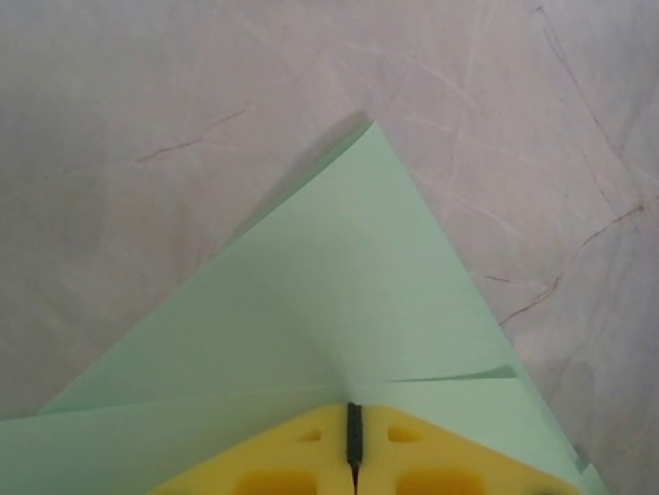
<question>Judge whether the surface at (x=75, y=315) lies more than 10 cm away from the camera. Write 1 for yes and 0 for no.</question>
<answer>0</answer>
<question>If I drew a straight line from the surface at (x=394, y=204) to the surface at (x=73, y=60), how long would it be? Use centimetres.</question>
<answer>Roughly 5 cm.</answer>
<question>How far away from the viewer does the surface at (x=230, y=305) sit? Use centimetres.</question>
<answer>The surface at (x=230, y=305) sits about 8 cm away.</answer>
<question>If I'm looking through this camera, how far away is the surface at (x=394, y=204)? Use centimetres.</question>
<answer>Looks like 10 cm.</answer>
<question>Camera distance of the surface at (x=73, y=60)? Use centimetres.</question>
<answer>Estimated at 7 cm.</answer>
<question>Identify the one closer to the camera: the surface at (x=53, y=471) or the surface at (x=480, y=148).</question>
<answer>Closer: the surface at (x=53, y=471)</answer>
<question>If I'm looking through this camera, how far away is the surface at (x=192, y=477)? Use centimetres.</question>
<answer>That's 7 cm.</answer>
